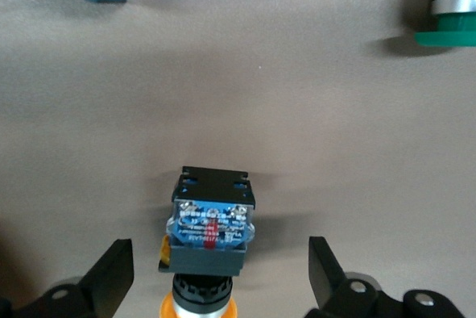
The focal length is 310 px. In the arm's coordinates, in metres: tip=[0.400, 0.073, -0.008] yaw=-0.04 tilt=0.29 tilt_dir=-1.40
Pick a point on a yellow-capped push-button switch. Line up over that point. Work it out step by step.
Yellow-capped push-button switch: at (209, 231)
Spot straight below the gripper: (222, 246)
Gap right in the image ≈ -0.004 m
Gap up in the image ≈ 0.029 m
Image right, in the arm's axes = (cos(yaw), sin(yaw)) = (cos(-0.04), sin(-0.04)) = (0.999, -0.040)
Image up, in the arm's axes = (-sin(yaw), cos(yaw)) = (0.040, 0.999)
Move = gap right * image right + gap up * image up = -0.004 * (0.999, -0.040) + 0.029 * (0.040, 0.999) = (-0.003, 0.029) m
Goal = tip + move = (0.400, 0.073) + (-0.003, 0.029) = (0.397, 0.102) m
Distance to move = sqrt((-0.003)^2 + 0.029^2) = 0.029 m
Lined up already (within 0.02 m)? 0.029 >= 0.02, so no
